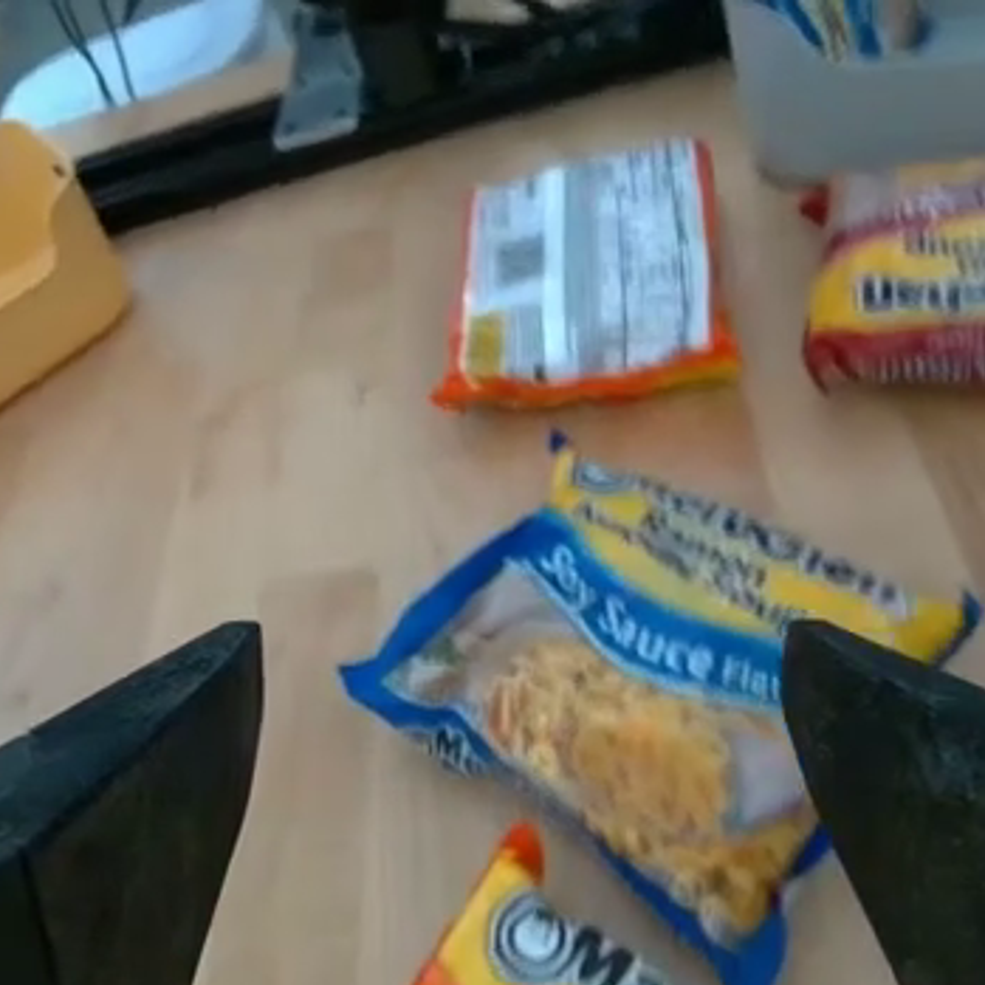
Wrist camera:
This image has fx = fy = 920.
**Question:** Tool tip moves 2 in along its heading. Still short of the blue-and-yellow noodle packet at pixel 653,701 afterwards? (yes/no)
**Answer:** Yes

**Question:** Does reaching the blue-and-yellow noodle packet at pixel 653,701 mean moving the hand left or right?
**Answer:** Right

